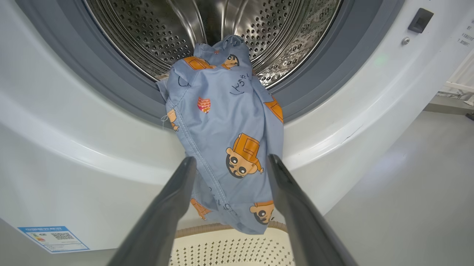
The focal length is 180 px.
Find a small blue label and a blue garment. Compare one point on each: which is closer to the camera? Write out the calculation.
Small blue label: at (54, 237), depth ≈ 29.1 cm
Blue garment: at (223, 109), depth ≈ 19.8 cm
Comparison: 19.8 < 29.1
Closer to the camera: blue garment
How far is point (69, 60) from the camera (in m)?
0.144
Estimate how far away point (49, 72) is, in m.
0.145
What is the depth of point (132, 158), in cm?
22.6
